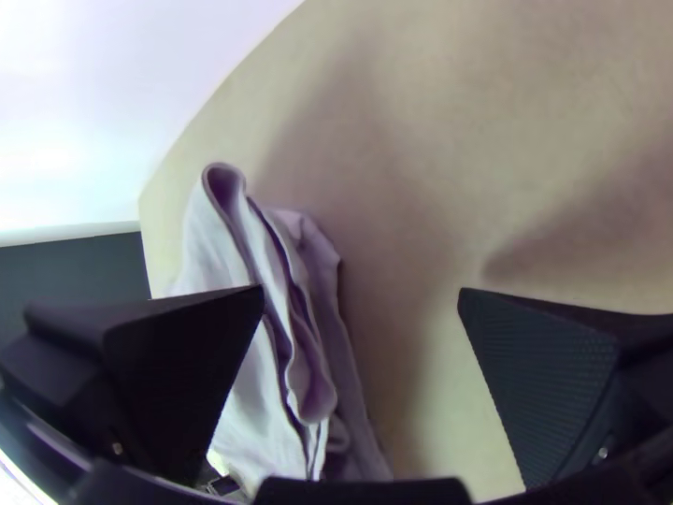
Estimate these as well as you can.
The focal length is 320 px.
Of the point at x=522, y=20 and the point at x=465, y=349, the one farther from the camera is the point at x=465, y=349.
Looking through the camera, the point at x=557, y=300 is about 9 cm away.
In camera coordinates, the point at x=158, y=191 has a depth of 48 cm.
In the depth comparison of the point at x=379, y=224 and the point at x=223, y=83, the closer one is the point at x=379, y=224.
